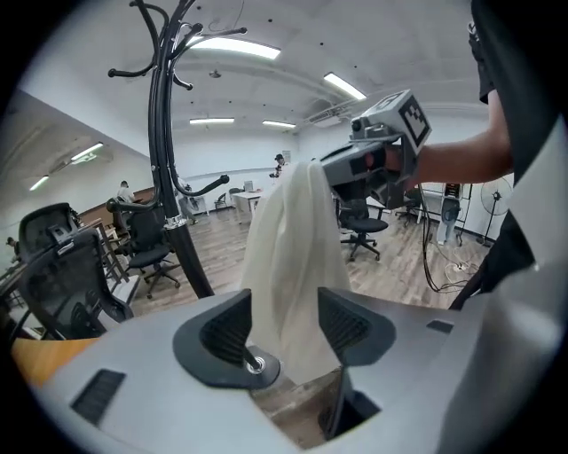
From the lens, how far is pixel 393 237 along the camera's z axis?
1977 mm

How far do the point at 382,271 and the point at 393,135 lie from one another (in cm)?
167.9

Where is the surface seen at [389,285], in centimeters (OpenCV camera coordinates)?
(106.1, 60.6, 109.8)

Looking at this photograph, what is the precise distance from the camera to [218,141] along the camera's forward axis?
4.026m

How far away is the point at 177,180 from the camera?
229 millimetres

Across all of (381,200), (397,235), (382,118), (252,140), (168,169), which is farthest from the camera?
(252,140)

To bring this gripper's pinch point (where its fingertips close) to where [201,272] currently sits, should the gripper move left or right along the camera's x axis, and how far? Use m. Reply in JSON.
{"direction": "left", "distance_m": 0.229}

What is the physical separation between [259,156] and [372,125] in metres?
5.667

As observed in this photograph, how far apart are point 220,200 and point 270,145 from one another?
3.012 metres

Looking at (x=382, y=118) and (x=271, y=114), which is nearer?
(x=382, y=118)

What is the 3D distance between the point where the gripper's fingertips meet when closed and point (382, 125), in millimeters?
208

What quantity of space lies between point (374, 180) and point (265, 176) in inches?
224.99

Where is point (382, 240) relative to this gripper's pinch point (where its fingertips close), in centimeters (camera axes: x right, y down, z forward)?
(158.6, 17.7, 180.7)

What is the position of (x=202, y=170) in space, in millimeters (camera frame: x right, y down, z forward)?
(-2925, -1999, 4100)

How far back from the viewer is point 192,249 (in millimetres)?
283

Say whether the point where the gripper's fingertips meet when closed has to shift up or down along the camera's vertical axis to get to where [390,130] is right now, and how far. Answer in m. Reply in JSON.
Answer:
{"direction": "up", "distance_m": 0.162}

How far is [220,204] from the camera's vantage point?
15.744 ft

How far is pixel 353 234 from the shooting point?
2116 millimetres

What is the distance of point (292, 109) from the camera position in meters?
3.600

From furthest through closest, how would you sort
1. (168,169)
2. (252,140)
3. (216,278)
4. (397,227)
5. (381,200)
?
(252,140), (397,227), (216,278), (168,169), (381,200)

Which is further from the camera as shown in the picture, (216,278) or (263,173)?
(263,173)

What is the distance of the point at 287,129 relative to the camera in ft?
16.343

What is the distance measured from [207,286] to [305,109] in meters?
5.360

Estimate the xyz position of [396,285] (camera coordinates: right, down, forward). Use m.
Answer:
(1.138, 0.609, 1.072)

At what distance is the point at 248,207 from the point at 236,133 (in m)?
3.924

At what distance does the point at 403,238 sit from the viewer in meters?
1.869

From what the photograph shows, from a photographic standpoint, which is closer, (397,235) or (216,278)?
(216,278)
